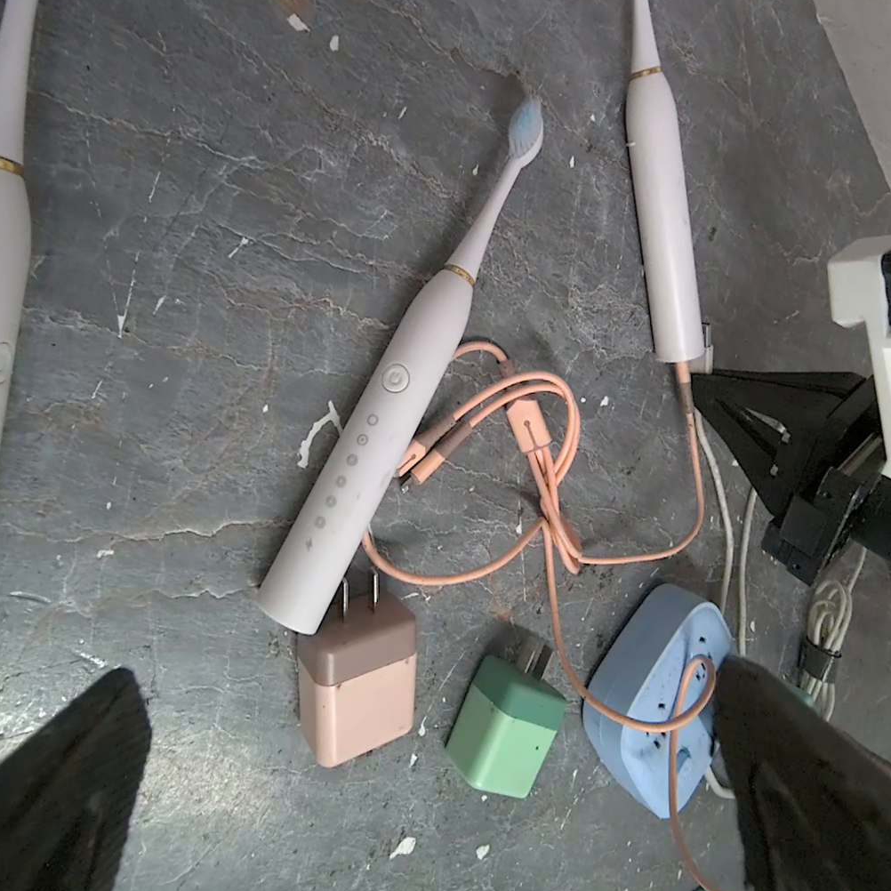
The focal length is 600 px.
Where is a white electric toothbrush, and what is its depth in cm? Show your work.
Pixel: (321, 541)
Opposite edges: (280, 623), (541, 108)
Apparent span = √((541 - 280)² + (623 - 108)²) = 577 px
True span ≈ 21.0 cm
Distance from the camera = focal length · true span / apparent span = 600 · 21.0 / 577 = 21.8 cm
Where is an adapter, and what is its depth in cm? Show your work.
Pixel: (504, 731)
Opposite edges: (466, 696), (555, 734)
Apparent span = √((555 - 466)² + (734 - 696)²) = 97 px
True span ≈ 4.5 cm
Distance from the camera = focal length · true span / apparent span = 600 · 4.5 / 97 = 27.8 cm
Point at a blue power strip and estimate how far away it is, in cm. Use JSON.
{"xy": [677, 627], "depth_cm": 32.3}
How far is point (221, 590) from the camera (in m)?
0.213
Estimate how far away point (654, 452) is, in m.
0.343
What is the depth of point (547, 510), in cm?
27.0
